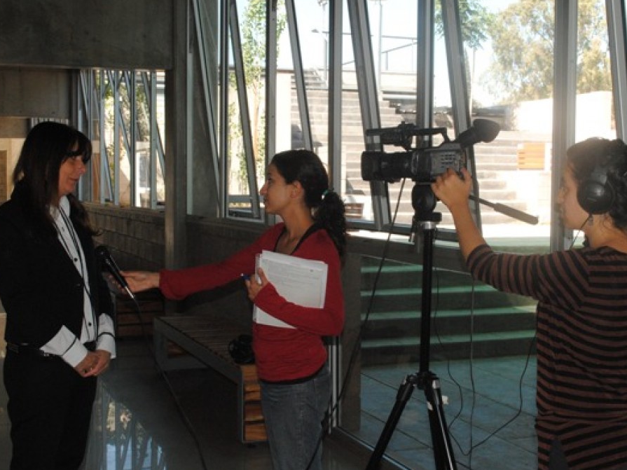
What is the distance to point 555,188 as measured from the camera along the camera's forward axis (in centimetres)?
371

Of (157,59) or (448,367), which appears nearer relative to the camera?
(448,367)

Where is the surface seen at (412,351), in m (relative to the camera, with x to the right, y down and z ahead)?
(0.50, 0.60, 4.75)

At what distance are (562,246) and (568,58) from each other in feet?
2.44

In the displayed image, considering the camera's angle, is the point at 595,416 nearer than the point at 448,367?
Yes

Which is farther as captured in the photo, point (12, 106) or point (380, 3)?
point (12, 106)

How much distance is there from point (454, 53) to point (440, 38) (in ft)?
0.49

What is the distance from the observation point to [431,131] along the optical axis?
102 inches

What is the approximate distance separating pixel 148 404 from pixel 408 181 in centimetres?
231

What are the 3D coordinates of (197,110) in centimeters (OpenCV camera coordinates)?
(-115, -124, 928)

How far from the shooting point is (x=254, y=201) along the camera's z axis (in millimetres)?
8152

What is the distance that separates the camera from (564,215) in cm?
207

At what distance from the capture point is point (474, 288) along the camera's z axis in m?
4.12

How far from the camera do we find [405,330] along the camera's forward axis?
4.79 m

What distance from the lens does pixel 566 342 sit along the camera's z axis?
1.98 meters

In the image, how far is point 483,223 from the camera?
4488 mm

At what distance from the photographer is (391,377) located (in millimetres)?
4941

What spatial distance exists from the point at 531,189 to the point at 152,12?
574 centimetres

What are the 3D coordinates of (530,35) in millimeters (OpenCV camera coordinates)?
(928, -853, 3981)

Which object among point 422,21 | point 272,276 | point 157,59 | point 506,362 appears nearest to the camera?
point 272,276

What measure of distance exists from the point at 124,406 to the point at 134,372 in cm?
119

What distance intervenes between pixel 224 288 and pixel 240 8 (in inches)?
96.2

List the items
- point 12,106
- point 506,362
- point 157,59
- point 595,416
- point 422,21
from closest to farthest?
point 595,416 → point 506,362 → point 422,21 → point 157,59 → point 12,106
